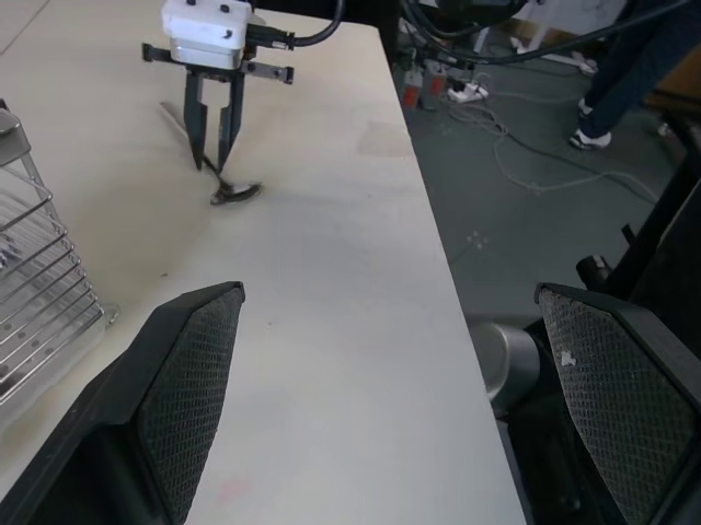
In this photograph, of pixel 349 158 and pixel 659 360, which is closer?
pixel 659 360

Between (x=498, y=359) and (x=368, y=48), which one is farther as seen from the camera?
(x=368, y=48)

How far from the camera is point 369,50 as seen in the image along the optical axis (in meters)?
0.561

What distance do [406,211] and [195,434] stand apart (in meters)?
0.307

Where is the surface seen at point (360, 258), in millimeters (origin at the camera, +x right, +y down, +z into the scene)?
(7, -5, 319)

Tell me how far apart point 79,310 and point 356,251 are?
18.0 cm

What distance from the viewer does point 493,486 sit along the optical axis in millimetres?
229

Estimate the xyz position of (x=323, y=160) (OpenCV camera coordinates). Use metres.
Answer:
(-0.024, -0.093, 0.386)

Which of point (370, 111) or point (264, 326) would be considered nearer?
point (264, 326)

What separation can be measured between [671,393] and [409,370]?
0.689 ft

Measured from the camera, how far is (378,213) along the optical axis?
1.165ft

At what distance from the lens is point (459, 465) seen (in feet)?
0.768

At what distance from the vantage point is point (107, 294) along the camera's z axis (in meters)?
0.257

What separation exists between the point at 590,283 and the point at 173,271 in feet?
1.873

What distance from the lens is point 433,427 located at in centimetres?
24.5

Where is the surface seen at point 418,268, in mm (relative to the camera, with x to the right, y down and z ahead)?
(50, 3, 323)

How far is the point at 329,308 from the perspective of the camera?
11.21 inches

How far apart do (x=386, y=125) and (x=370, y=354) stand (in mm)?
270

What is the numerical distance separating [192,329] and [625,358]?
0.242 ft

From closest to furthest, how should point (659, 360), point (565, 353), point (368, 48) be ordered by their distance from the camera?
point (659, 360) → point (565, 353) → point (368, 48)

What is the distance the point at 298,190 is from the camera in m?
0.353

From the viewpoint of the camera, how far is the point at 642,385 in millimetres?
68

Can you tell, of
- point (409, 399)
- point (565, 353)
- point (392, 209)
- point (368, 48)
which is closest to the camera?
point (565, 353)
